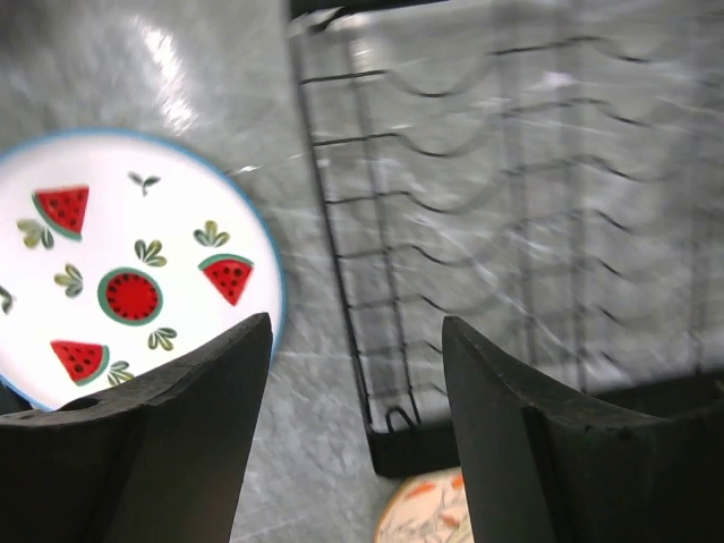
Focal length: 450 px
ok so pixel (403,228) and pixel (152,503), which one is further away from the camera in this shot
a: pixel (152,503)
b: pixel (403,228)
b
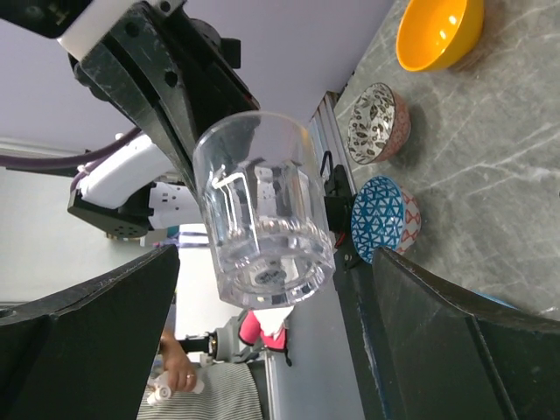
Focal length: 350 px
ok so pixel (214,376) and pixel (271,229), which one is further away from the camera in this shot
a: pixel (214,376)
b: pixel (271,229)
a
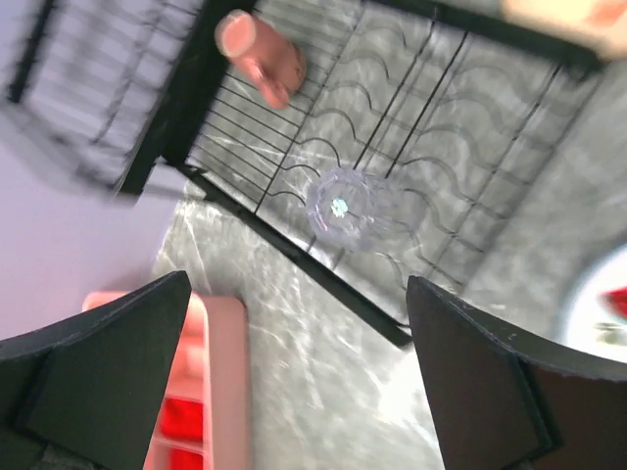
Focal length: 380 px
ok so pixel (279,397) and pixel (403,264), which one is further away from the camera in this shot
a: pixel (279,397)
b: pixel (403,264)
a
